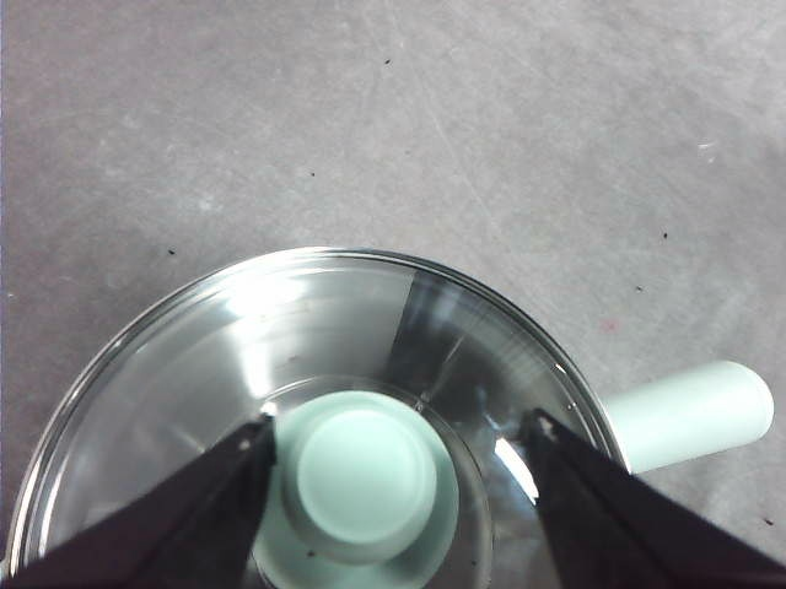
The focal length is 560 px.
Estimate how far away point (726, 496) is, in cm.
31.2
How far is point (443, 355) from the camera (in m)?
0.182
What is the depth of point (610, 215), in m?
0.393
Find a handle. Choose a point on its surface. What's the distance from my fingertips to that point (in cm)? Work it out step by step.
Where the fingertips would meet: at (406, 428), depth: about 12.3 cm
Handle: at (690, 415), depth: about 20.0 cm
Ahead = object depth - fingertip depth = 20.0 - 12.3 = 7.7 cm
Right of the fingertips: about 10.2 cm
Down from the fingertips: about 1.3 cm
Total distance = sqrt(ahead^2 + right^2 + down^2) = sqrt(7.7^2 + 10.2^2 + 1.3^2) = 12.8 cm
